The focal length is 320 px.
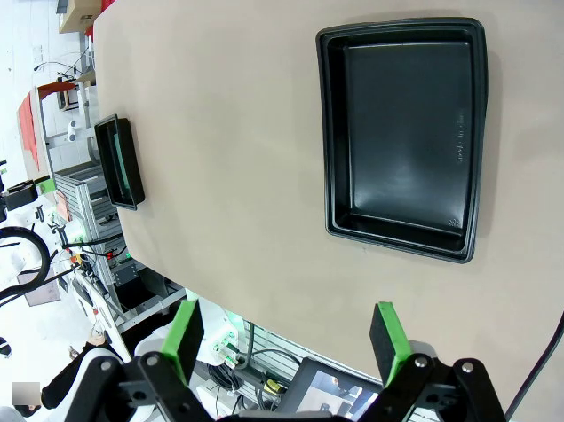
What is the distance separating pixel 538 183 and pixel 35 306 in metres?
3.203

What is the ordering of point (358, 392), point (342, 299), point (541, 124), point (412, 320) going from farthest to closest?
point (358, 392), point (342, 299), point (412, 320), point (541, 124)

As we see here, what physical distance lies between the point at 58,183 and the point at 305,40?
1.957 m

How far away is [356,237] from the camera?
0.287 meters

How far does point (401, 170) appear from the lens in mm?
271

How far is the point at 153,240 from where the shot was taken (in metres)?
0.629

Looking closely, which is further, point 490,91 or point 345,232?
point 345,232

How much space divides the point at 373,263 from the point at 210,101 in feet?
0.936

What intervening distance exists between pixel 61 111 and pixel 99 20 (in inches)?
98.43

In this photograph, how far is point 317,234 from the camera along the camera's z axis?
0.357 m

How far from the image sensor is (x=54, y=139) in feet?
4.057

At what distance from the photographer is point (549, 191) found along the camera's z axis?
0.630ft

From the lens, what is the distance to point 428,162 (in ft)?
0.828

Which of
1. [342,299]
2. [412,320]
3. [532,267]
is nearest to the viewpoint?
[532,267]

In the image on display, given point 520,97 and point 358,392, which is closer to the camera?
point 520,97

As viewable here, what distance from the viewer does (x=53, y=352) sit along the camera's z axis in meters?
2.289

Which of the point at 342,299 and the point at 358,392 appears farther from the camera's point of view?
the point at 358,392

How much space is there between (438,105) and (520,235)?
0.131 meters

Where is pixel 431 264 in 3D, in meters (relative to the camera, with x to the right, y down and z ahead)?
(0.144, 0.051, 0.281)

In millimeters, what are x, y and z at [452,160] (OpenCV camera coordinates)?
(143, -44, 239)

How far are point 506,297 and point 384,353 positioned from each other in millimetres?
219

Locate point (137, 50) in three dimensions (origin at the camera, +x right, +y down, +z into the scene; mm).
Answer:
(-251, -281, 467)

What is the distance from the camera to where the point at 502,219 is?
22.5cm
